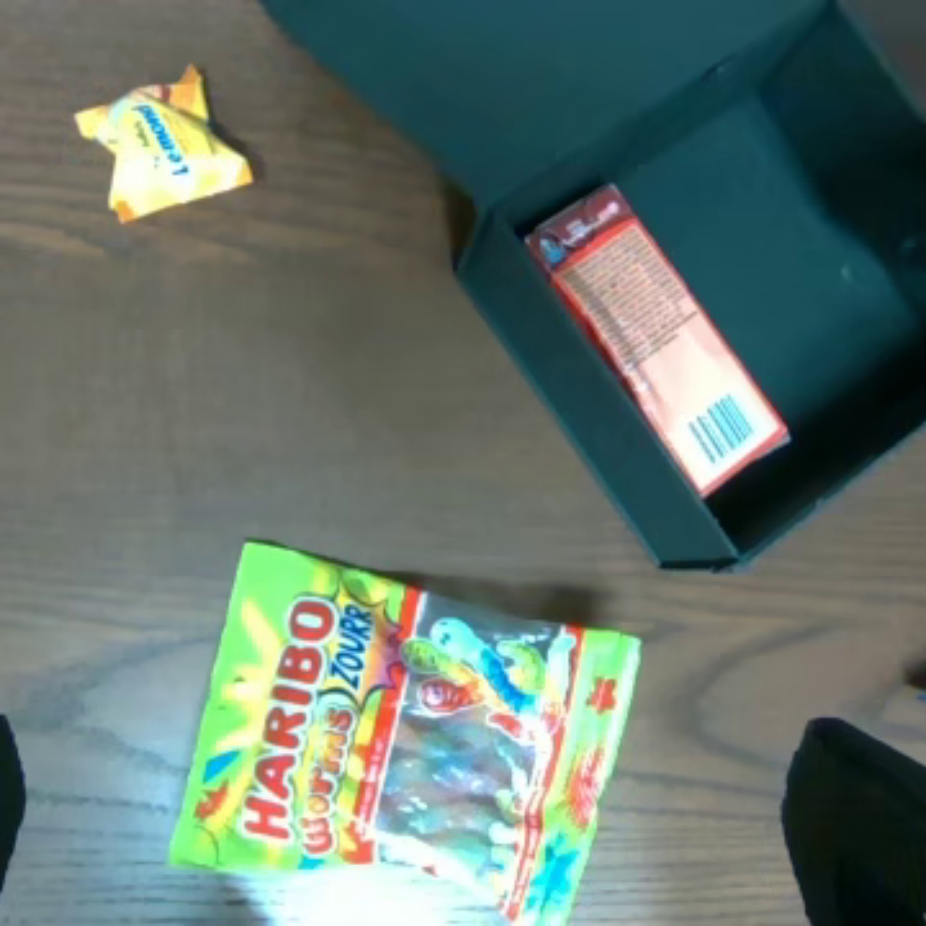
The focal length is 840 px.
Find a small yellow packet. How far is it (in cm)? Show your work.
Position in the image: (181, 165)
Opposite edges: (139, 90), (186, 201)
Apparent span = √((186 − 139)² + (201 − 90)²) = 121 px
Real span ≈ 5.8 cm
Distance from the camera = focal length × real span ÷ apparent span = 840 × 5.8 ÷ 121 = 40.3 cm
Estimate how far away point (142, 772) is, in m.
0.382
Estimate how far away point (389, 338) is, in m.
0.417
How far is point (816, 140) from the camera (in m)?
0.425
